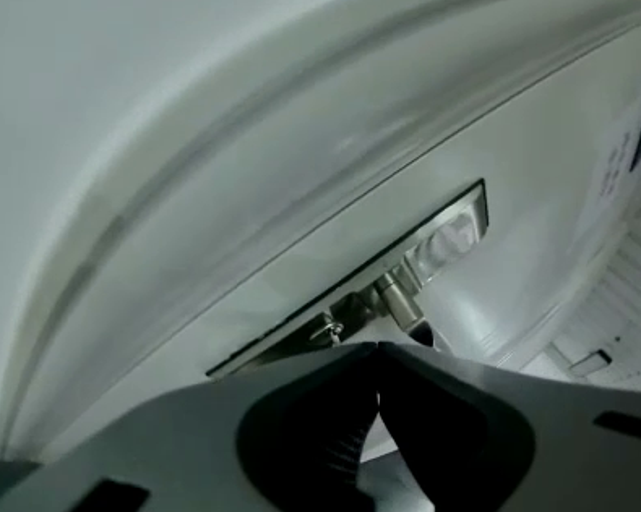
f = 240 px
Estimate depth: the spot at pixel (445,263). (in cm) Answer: That's 22.9 cm.
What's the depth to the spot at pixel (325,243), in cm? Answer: 18.3 cm or so.
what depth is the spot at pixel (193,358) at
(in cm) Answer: Depth: 22.3 cm.
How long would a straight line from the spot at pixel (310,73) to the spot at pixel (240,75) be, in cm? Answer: My estimate is 2.8 cm.
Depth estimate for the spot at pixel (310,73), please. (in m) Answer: Roughly 0.085 m from the viewpoint.
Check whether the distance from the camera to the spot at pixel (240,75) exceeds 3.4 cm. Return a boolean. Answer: True
